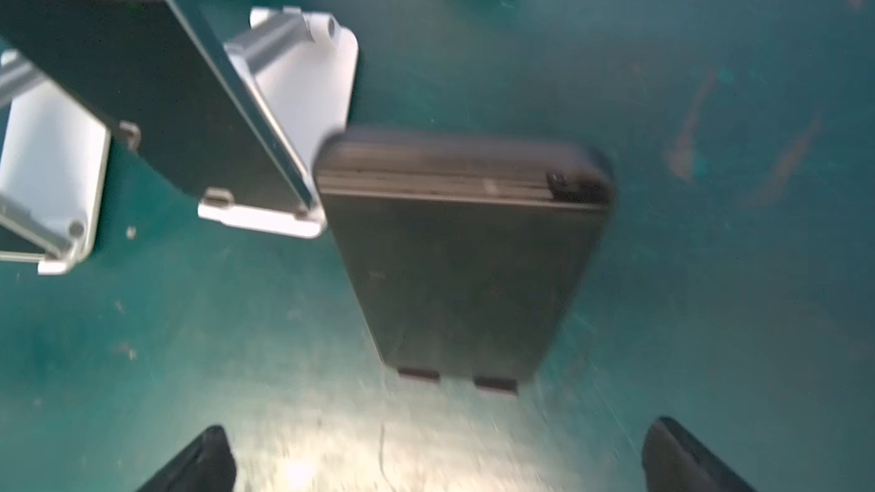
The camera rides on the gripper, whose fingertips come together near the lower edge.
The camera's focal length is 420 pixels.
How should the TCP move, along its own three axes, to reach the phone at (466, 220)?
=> 1.0 cm to the right / 4.3 cm up / 2.9 cm forward
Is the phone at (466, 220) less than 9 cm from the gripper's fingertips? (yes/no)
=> yes
